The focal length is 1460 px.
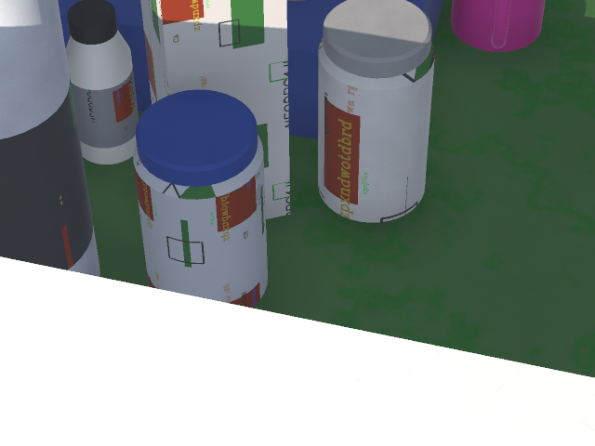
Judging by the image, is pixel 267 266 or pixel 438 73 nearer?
pixel 267 266

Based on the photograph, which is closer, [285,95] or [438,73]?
[285,95]

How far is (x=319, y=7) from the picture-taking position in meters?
1.084

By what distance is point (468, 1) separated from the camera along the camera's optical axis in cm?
103.2

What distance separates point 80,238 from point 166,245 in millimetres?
59

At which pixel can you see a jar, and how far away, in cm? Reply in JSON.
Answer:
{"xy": [203, 197], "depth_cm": 79.1}

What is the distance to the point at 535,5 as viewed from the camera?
1.031 metres

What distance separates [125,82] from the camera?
933 mm

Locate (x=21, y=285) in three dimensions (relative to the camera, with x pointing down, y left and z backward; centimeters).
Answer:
(1.6, 7.0, -37.3)

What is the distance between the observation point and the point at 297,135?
990mm

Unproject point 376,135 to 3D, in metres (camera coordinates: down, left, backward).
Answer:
(-0.052, -0.047, -0.870)

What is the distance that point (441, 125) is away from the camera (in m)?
0.996

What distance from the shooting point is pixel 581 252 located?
913 mm

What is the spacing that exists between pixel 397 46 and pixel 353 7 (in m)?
0.044

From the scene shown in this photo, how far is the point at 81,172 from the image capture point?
0.831 metres

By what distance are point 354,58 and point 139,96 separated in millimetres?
215

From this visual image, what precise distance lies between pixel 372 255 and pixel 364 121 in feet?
0.311

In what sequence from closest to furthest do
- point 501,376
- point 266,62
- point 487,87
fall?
point 501,376
point 266,62
point 487,87
